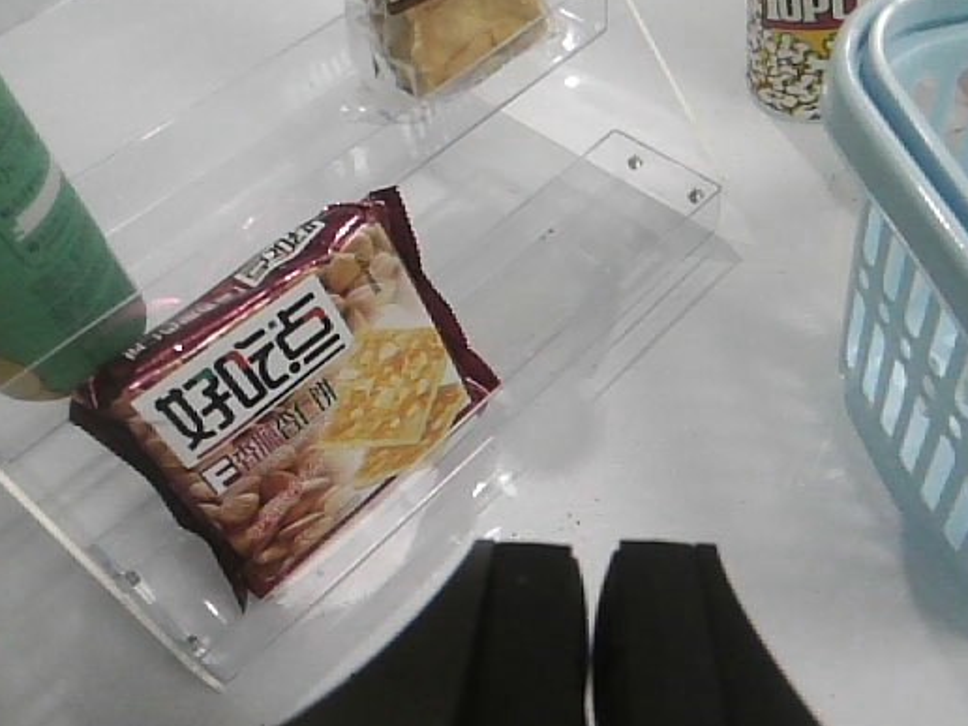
The estimated width of the dark-edged cracker packet is 13.5 cm.
